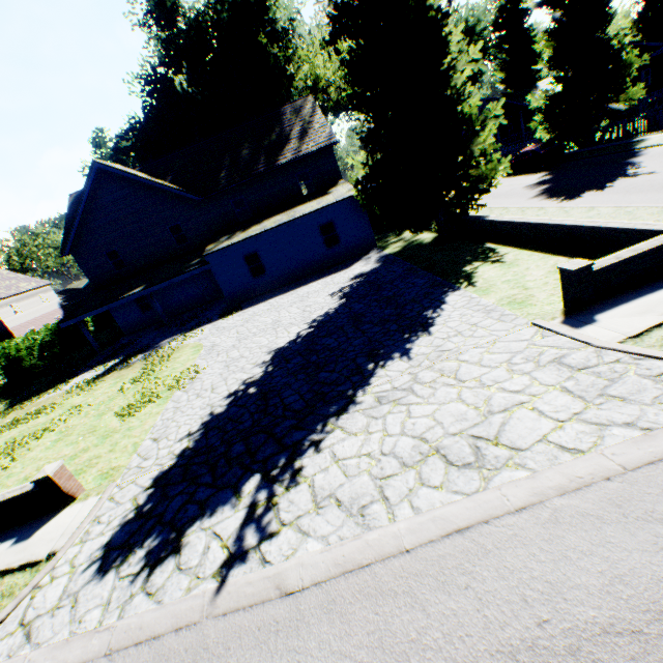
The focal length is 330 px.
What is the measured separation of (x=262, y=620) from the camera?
150 inches

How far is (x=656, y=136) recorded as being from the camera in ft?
65.0

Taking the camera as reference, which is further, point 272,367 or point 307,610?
point 272,367

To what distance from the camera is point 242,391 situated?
9.45 meters

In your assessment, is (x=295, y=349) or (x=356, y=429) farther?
(x=295, y=349)

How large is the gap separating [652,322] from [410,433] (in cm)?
463

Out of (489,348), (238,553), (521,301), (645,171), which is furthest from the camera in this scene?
(645,171)

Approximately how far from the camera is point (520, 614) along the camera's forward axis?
305 cm

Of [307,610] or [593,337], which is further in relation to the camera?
[593,337]

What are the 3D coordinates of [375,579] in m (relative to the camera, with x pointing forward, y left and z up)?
(3.77, -0.50, -2.82)

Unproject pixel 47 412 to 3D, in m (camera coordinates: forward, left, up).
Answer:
(14.60, 12.53, -3.58)

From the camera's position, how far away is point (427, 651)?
10.1 feet

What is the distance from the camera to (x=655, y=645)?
2.60 meters

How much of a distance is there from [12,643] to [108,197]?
82.9 feet

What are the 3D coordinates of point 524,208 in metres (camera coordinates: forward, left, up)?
(15.80, -9.21, 5.85)

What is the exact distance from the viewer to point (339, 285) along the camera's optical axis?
16016mm

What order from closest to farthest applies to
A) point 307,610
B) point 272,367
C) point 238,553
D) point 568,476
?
1. point 307,610
2. point 568,476
3. point 238,553
4. point 272,367

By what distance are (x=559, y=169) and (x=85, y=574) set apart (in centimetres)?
2941

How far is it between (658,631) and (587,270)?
236 inches

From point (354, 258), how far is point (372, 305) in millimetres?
9202

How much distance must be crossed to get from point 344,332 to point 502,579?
307 inches

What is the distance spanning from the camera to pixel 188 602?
4332mm

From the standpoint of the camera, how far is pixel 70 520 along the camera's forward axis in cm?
675
